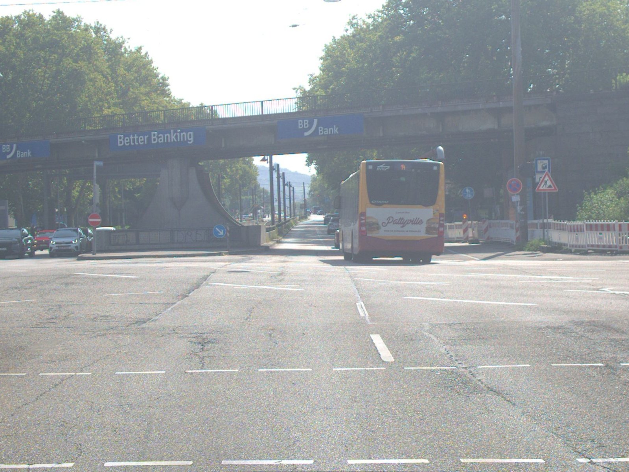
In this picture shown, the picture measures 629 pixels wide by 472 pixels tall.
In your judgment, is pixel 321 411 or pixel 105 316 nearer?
pixel 321 411

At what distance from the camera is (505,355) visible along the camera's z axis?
14501mm

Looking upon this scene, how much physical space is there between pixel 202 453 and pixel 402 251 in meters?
30.8

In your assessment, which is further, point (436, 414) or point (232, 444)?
point (436, 414)

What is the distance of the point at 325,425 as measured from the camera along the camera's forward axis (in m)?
9.62

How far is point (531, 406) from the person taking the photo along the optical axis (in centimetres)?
1063

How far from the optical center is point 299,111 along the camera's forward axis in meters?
66.6

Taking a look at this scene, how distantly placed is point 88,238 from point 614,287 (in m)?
46.7

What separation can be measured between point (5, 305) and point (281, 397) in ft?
41.8

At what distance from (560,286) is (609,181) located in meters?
31.4

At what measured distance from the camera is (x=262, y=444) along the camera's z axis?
888 centimetres

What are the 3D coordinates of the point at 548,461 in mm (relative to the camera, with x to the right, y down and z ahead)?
(1417, 1356, 8148)

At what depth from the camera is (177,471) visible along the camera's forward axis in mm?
8035

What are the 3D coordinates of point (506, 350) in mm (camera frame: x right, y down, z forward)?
(2151, 1267, 15045)

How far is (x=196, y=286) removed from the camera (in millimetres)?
27069

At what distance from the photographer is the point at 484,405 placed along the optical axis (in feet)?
35.7

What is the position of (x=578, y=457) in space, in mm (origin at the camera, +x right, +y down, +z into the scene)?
(1647, 1370, 8378)

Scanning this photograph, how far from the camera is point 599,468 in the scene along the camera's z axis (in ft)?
26.2

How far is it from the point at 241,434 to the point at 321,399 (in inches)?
74.1

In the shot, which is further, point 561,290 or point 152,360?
point 561,290

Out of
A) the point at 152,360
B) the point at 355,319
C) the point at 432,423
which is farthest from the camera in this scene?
the point at 355,319

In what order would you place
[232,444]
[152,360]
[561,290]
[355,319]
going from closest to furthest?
[232,444], [152,360], [355,319], [561,290]

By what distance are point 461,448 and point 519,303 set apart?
13698 millimetres
